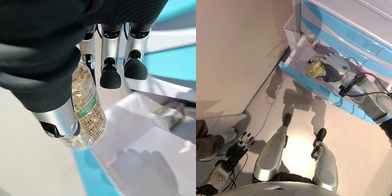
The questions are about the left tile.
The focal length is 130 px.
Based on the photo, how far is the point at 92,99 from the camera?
99 mm

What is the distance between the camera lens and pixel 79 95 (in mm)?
90

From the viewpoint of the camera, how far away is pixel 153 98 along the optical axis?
284 mm

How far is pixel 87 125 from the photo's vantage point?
0.10m

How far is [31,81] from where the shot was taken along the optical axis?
41mm

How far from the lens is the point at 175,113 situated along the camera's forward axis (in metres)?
0.28
